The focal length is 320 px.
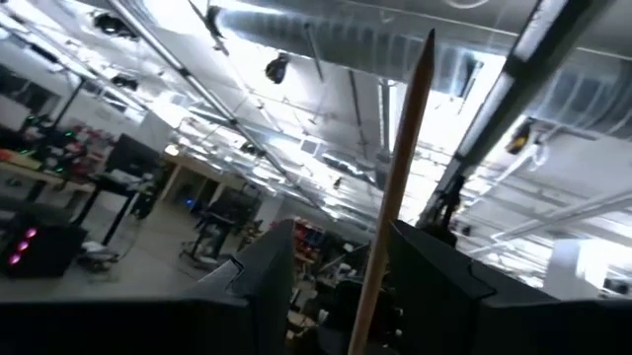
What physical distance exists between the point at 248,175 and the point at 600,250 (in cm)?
511.0

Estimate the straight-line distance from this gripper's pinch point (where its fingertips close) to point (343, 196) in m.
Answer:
5.465

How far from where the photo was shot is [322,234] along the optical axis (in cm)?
517.0

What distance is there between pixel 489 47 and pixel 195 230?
473.9cm

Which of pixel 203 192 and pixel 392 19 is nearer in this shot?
pixel 392 19

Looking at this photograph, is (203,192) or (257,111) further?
(203,192)

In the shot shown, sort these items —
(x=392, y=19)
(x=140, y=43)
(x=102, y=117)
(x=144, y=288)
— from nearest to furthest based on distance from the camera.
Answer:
1. (x=392, y=19)
2. (x=144, y=288)
3. (x=140, y=43)
4. (x=102, y=117)

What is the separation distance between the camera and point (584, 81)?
190.0 centimetres

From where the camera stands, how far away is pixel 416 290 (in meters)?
0.081

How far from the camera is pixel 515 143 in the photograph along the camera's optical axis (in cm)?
319.9

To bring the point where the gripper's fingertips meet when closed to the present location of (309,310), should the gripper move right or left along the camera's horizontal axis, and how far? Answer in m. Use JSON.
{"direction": "left", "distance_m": 0.061}

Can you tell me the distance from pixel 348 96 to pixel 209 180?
2889 mm

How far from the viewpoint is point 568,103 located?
6.579 ft

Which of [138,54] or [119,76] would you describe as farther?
[119,76]

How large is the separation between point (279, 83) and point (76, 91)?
3042 mm

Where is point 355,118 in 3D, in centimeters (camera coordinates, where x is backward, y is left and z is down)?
(-416.3, -49.0, -80.1)

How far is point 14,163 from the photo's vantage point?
261.6cm

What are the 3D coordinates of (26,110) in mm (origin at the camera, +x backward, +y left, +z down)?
(-2629, 2430, -578)

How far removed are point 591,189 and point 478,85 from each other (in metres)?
2.425

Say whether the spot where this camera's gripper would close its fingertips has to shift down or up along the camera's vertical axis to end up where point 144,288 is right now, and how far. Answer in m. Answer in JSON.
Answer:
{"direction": "down", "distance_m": 1.176}

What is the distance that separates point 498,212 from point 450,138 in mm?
1847

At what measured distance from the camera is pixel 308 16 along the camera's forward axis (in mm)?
2267

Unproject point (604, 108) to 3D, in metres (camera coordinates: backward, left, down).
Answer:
(-1.950, -1.768, -0.441)

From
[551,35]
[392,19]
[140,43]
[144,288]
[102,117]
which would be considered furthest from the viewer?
[102,117]

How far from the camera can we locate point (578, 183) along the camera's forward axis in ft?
11.361

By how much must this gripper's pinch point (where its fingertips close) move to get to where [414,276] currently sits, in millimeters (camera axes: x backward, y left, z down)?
(27, -15, 6)

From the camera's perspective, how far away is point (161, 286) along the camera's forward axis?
3.767 metres
